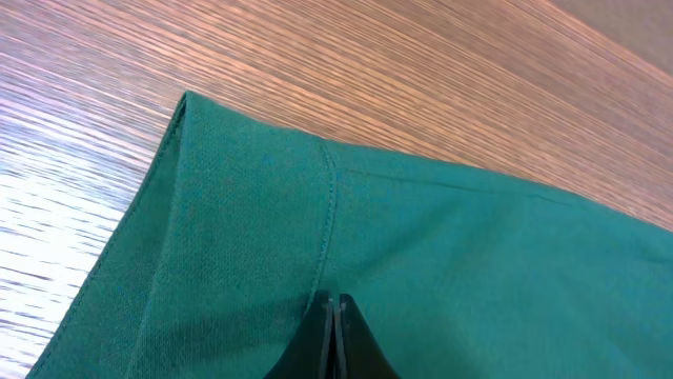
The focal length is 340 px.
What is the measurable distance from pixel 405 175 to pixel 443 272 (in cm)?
3.9

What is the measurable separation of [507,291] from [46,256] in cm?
14.9

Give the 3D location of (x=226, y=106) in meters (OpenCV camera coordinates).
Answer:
(-0.039, -0.029, 0.119)

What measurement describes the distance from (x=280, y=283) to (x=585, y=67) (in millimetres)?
235

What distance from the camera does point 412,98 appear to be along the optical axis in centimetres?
15.2

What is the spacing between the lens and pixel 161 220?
9.8 cm

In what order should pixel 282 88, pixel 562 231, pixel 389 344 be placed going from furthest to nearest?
pixel 562 231 > pixel 282 88 > pixel 389 344

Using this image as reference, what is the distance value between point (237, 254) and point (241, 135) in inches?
1.57

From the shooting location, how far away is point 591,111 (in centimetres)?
19.9

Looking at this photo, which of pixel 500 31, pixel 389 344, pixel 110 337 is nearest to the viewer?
pixel 110 337

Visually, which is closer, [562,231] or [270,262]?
[270,262]

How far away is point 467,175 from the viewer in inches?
5.65

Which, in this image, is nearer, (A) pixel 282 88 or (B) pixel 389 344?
(B) pixel 389 344

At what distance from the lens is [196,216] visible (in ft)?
0.33

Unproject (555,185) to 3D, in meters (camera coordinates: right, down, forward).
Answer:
(0.104, -0.002, 0.161)

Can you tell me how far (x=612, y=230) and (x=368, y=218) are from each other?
0.414 feet

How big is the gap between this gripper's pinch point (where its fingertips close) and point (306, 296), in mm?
14

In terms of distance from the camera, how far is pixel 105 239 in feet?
0.30

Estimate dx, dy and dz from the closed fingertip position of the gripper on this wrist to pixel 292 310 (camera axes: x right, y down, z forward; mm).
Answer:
(-13, 3, 9)

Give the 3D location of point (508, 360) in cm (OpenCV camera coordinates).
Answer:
(6.2, 6.1, 12.2)

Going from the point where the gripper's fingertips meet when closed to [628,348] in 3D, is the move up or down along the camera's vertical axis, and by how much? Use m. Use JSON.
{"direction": "down", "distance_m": 0.033}

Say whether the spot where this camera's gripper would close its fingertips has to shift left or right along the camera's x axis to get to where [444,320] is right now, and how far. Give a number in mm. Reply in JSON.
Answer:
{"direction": "right", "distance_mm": 38}

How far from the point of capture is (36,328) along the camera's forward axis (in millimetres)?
79

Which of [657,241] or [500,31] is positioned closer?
[657,241]

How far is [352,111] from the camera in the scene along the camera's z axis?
5.42 inches

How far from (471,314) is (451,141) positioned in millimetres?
71

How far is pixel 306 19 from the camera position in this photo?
15.0 centimetres
